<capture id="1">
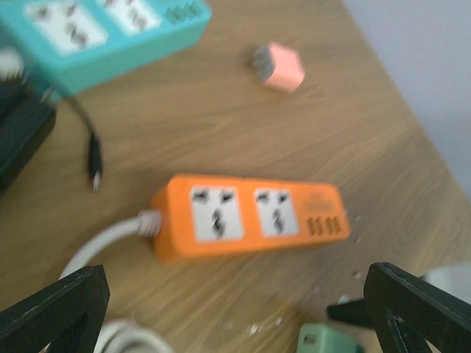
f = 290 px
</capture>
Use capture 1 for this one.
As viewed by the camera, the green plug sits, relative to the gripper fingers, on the right.
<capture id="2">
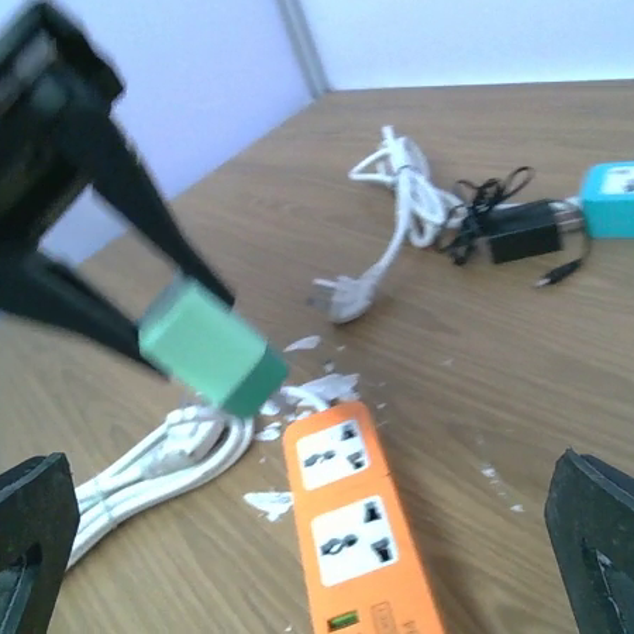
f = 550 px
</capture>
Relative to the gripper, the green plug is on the left.
